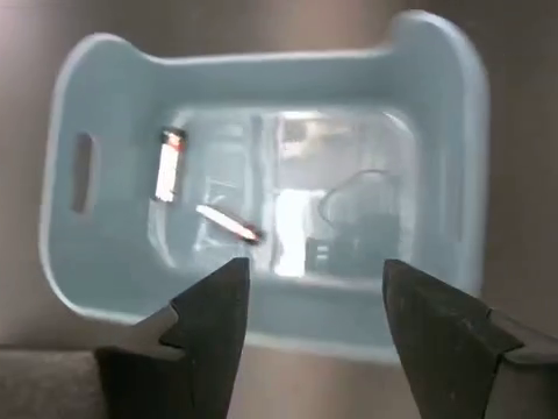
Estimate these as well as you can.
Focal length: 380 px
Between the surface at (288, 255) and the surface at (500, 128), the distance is 0.148 m.
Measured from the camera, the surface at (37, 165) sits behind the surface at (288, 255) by 0.065 m.
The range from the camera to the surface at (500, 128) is 0.220 m.
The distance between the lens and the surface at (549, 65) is 0.216 m.
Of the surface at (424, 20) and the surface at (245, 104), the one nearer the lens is the surface at (424, 20).
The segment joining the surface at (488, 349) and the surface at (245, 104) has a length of 0.221 m.
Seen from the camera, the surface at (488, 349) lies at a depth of 0.060 m.
